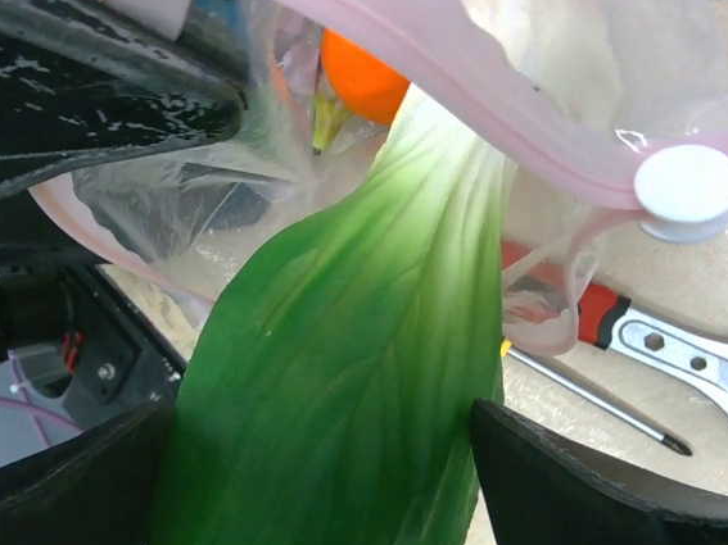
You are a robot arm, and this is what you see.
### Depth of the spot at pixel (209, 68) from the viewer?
0.082 m

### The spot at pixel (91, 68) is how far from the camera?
0.072 m

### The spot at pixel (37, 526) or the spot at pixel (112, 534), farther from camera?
The spot at pixel (112, 534)

